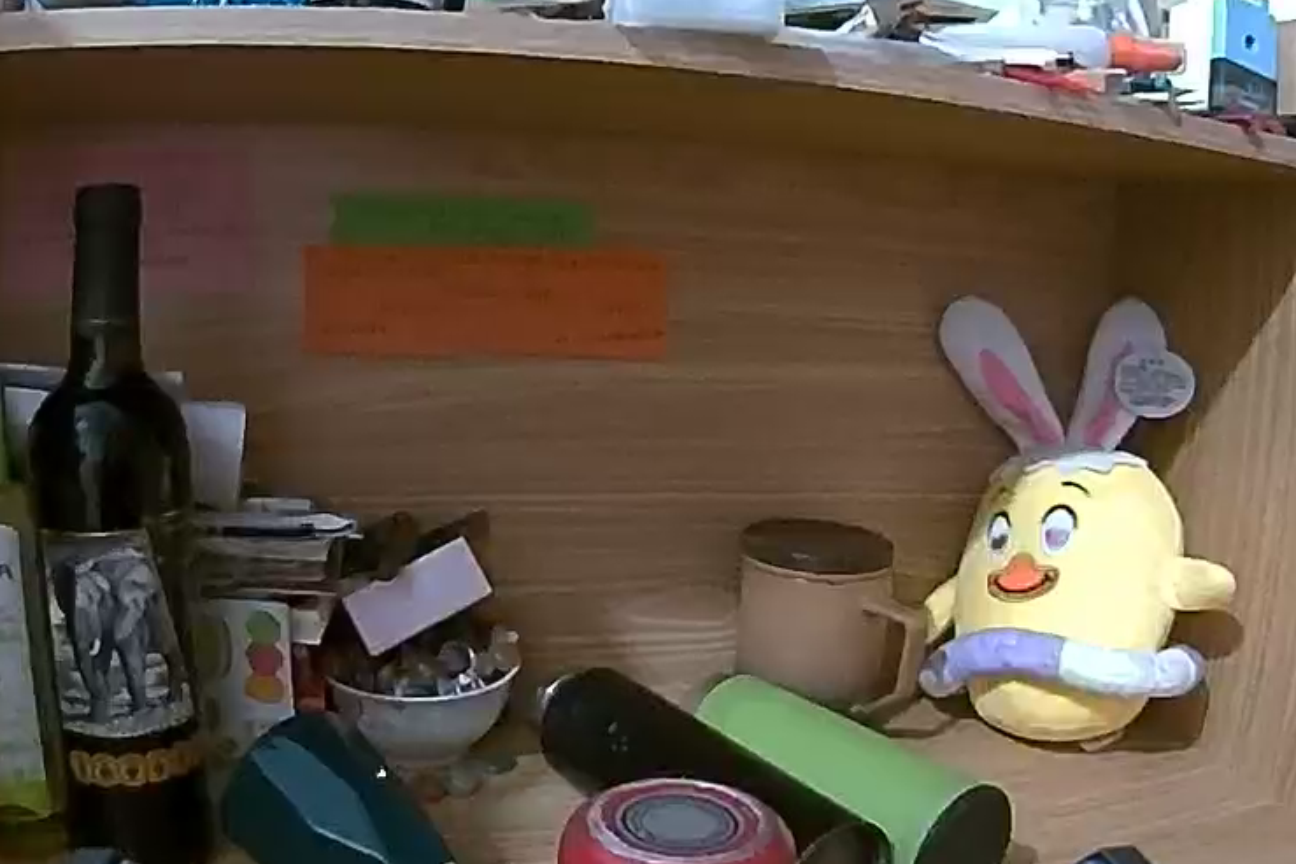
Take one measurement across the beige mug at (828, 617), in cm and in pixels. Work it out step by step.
Physical span ~ 10.8 cm
Edges: (737, 613), (926, 622)
Span in the image = sqrt((926 - 737)**2 + (622 - 613)**2) = 189 px
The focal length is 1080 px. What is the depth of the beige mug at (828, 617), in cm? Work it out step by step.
Distance from the camera = focal length * physical span / span in the image = 1080 * 10.8 / 189 = 61.7 cm
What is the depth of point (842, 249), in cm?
63.5
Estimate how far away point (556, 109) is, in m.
0.489
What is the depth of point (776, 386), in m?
0.649
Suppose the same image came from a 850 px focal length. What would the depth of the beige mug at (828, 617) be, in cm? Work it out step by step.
Distance from the camera = focal length * physical span / span in the image = 850 * 10.8 / 189 = 48.6 cm
